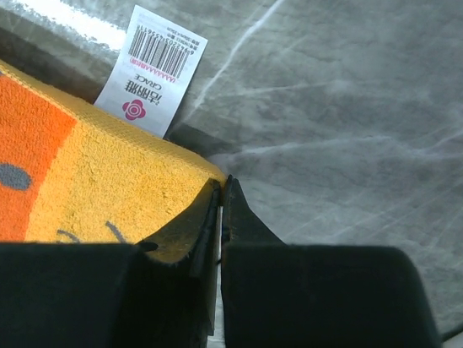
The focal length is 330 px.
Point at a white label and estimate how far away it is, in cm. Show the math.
Position in the image: (159, 56)
Edge pixels: (118, 57), (186, 88)
Size in pixels = √((186 − 118)² + (88 − 57)²) = 75 px
Actual size ≈ 3.0 cm
Depth = focal length × actual size ÷ size in pixels = 330 × 3.0 ÷ 75 = 13.2 cm
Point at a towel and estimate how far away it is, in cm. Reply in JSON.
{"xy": [55, 171], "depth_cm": 15.7}
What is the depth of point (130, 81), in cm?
14.1
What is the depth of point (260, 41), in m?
0.129
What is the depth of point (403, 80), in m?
0.133
